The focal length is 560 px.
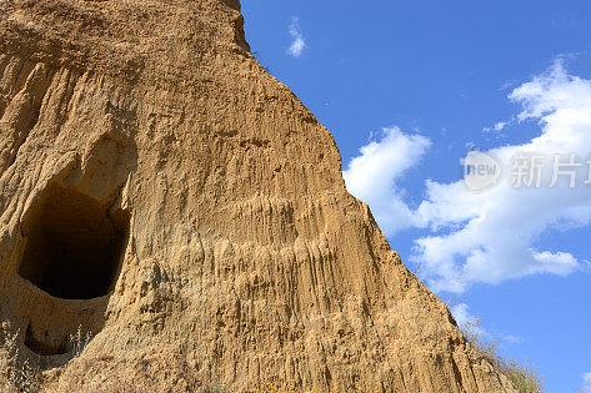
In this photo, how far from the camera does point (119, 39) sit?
1316 centimetres

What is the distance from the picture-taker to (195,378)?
934 cm

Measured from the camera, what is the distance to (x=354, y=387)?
392 inches

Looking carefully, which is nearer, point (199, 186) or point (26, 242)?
point (26, 242)

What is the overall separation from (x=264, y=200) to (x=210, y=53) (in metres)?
4.55

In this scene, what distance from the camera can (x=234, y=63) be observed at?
14217 millimetres

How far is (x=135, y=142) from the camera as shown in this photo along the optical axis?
11768 mm

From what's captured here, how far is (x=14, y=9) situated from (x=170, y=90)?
13.9ft

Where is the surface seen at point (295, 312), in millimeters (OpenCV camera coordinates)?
(-25, 2177, 10697)

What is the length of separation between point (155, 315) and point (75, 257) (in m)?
3.31

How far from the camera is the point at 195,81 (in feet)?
43.7

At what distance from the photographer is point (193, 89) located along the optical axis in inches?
518

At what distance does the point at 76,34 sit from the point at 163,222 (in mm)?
5245

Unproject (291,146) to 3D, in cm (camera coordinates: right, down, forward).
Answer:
(-11, -119, 1325)

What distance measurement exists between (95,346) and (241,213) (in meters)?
3.94

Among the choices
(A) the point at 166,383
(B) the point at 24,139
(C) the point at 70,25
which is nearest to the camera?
(A) the point at 166,383

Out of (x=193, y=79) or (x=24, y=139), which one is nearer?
(x=24, y=139)

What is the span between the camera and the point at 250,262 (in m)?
11.0

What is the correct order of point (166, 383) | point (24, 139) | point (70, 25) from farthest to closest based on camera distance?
point (70, 25) > point (24, 139) > point (166, 383)

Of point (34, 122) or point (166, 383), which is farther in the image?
point (34, 122)

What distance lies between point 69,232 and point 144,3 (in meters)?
6.58

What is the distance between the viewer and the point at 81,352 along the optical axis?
9293 millimetres

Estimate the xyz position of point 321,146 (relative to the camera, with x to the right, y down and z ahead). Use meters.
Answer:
(0.60, -1.21, 13.49)
